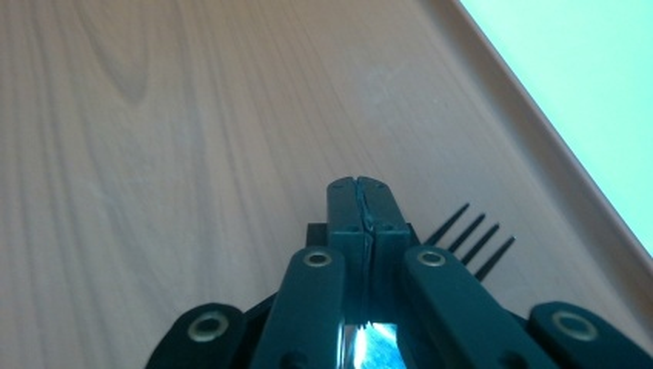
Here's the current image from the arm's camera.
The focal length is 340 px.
How far does point [167, 248] lie from the point of view of this shot?
Options: 25.0 cm | 6.2 cm | 50.2 cm | 12.5 cm
=> 12.5 cm
Checking: how far is point [636, 59] from my camera right now?
Options: 8.6 cm | 15.7 cm | 28.5 cm | 51.9 cm
=> 15.7 cm
need distance point [636, 59] to point [567, 89]
Options: 4.0 cm | 2.8 cm
=> 4.0 cm
the depth at point [604, 136]?
Options: 29.7 cm | 14.2 cm
=> 14.2 cm
What is the depth value of point [262, 46]?
Options: 15.9 cm | 145.5 cm | 69.6 cm | 33.3 cm
=> 15.9 cm
which one is more distant point [385, 139] or point [587, 349]
Options: point [587, 349] | point [385, 139]
=> point [385, 139]
What depth would a depth sensor at the camera report for point [567, 89]?
Options: 25.3 cm | 9.0 cm | 15.1 cm
=> 15.1 cm
How far apart are point [604, 136] and point [385, 139] in real space, point to point?
Options: 9.4 cm | 17.2 cm
=> 9.4 cm
